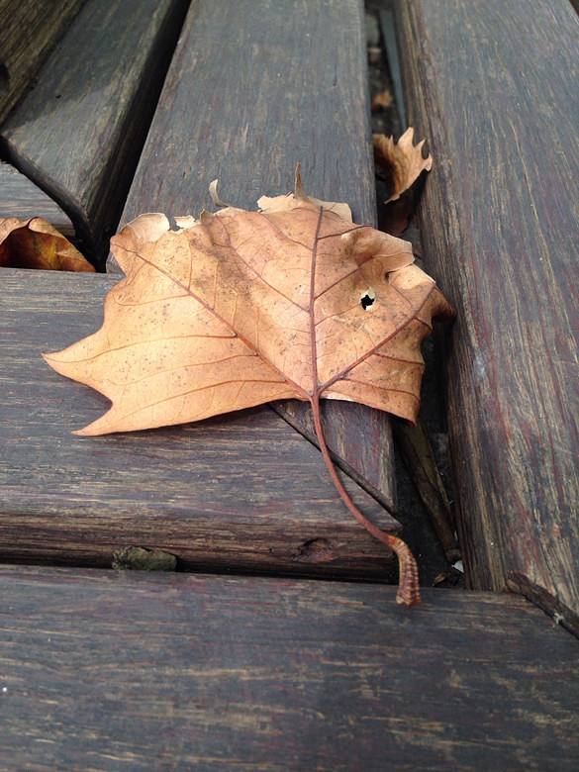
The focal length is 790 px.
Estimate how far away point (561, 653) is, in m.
0.25
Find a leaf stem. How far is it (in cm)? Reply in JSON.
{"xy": [378, 533], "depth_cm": 25.9}
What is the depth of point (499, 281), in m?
0.32
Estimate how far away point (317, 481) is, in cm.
27.1
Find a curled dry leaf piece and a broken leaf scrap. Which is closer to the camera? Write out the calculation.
Curled dry leaf piece: pixel (259, 322), depth: about 28.7 cm
Broken leaf scrap: pixel (400, 161), depth: about 42.6 cm
Depths: 28.7 < 42.6
Closer: curled dry leaf piece
